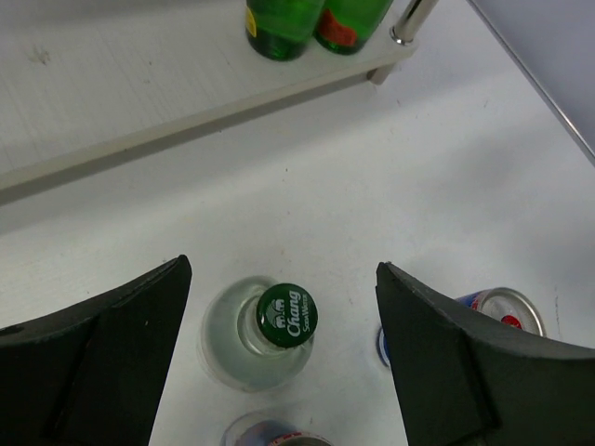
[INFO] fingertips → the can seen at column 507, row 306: 6.4 in.
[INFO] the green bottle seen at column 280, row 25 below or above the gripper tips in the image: Above.
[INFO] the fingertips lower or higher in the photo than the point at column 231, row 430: Higher.
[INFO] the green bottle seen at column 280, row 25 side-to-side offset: 0.4 in to the left.
